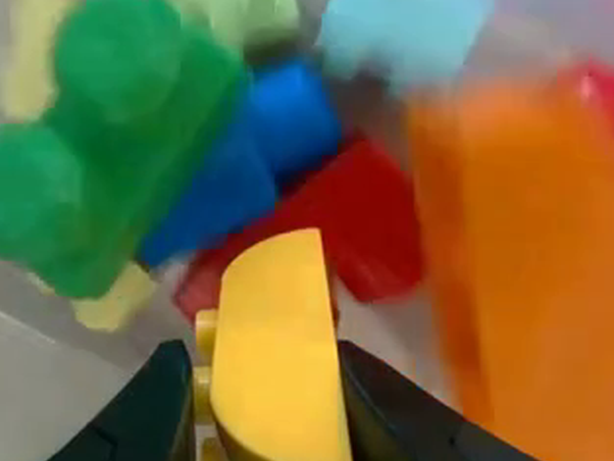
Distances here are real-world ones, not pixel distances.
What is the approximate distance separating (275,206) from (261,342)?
0.064 meters

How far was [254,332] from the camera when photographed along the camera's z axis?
103 mm

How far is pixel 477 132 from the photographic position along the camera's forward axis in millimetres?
135

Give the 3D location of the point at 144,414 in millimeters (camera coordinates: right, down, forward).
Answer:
(-20, 22, 74)

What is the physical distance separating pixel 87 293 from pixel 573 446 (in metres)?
0.112

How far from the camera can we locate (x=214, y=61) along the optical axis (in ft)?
0.461

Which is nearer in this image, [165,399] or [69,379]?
[165,399]

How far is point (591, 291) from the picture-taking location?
141 mm

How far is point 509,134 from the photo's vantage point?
0.445 ft

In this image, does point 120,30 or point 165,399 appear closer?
point 165,399

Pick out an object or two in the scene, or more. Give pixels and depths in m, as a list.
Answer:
- yellow block (279, 391): 0.092 m

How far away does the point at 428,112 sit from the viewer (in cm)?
14.3

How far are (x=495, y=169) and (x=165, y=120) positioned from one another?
0.069 m

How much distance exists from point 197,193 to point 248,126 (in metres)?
0.020

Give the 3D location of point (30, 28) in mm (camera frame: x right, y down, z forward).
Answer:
(-70, -51, 155)

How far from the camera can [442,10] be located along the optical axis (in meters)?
0.158

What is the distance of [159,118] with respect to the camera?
0.457 feet

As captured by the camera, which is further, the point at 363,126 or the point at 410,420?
the point at 363,126
